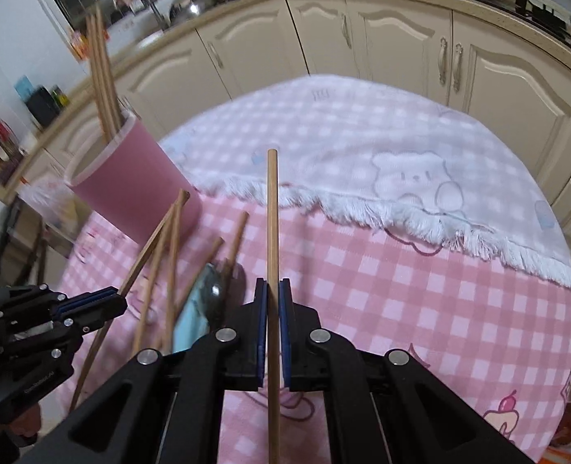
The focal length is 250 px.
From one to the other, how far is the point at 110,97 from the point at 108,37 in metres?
1.550

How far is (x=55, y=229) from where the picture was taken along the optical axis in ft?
2.542

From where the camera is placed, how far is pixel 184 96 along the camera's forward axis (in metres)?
0.945

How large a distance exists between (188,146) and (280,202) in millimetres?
172

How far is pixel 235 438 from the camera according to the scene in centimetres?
12.4

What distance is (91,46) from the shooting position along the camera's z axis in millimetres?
133

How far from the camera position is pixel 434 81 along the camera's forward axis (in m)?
0.534

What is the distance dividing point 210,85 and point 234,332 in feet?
3.831

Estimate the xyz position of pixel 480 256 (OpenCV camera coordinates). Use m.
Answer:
(0.137, 0.018, 0.138)

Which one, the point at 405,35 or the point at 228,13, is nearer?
the point at 405,35

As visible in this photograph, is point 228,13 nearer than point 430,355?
No

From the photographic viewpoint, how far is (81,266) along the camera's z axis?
250mm

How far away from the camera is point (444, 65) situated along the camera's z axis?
458mm

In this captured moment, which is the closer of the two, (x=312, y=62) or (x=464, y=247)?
(x=464, y=247)

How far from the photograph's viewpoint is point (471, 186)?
0.536 ft

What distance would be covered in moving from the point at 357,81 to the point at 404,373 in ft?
1.034

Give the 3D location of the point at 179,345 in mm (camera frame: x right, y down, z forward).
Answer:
(-78, 86, 164)
